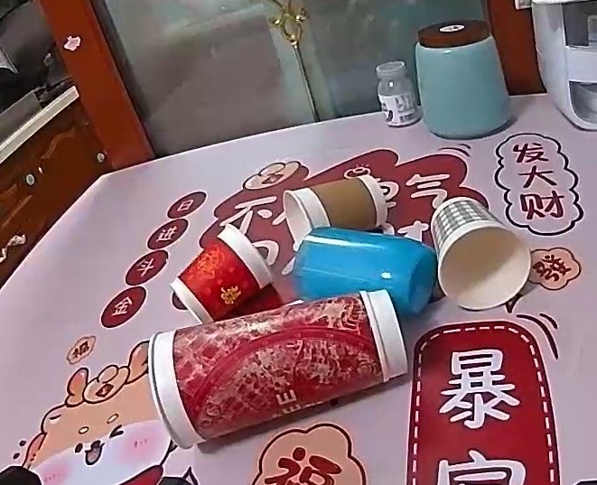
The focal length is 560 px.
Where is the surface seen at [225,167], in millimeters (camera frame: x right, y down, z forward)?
(-112, -115, 836)

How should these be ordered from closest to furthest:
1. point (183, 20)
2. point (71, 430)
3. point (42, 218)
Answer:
point (71, 430) < point (183, 20) < point (42, 218)

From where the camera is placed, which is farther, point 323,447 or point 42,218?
point 42,218

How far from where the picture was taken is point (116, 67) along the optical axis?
930 millimetres

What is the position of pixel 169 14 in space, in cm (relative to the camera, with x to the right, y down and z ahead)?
(-22.5, -39.0, 87.1)

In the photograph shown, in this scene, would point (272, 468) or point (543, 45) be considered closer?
point (272, 468)

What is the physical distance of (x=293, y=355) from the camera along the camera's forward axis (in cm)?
36.2

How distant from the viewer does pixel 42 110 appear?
1.94 m

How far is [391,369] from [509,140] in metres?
0.41

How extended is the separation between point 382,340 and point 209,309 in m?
0.19

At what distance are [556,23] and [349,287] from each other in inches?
16.20

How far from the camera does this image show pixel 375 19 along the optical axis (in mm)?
819

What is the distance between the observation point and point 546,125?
2.182 ft

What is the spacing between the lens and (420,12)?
796 mm

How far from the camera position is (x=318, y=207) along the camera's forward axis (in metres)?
0.52

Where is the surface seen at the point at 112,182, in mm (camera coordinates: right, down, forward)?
(-338, -117, 971)

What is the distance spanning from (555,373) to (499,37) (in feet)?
1.91

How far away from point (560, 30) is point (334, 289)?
1.357 ft

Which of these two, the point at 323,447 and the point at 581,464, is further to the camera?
the point at 323,447

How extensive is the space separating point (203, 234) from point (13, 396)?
0.30m

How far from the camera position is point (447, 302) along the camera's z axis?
450 millimetres

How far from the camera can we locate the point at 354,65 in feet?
2.86

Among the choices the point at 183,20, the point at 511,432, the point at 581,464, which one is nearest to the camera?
the point at 581,464
